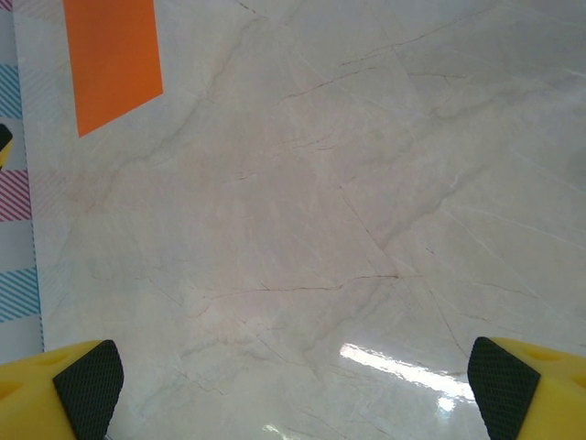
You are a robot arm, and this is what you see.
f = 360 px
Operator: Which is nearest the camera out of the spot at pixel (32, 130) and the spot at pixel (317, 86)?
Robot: spot at pixel (317, 86)
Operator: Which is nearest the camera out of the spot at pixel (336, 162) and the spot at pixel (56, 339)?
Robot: spot at pixel (336, 162)
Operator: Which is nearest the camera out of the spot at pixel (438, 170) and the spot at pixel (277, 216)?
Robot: spot at pixel (438, 170)
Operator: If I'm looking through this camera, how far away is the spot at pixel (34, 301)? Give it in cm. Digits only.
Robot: 64.8
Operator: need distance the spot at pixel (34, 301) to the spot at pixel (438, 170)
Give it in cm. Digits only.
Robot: 73.6
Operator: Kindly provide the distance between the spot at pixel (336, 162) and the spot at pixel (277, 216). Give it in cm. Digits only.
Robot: 5.7
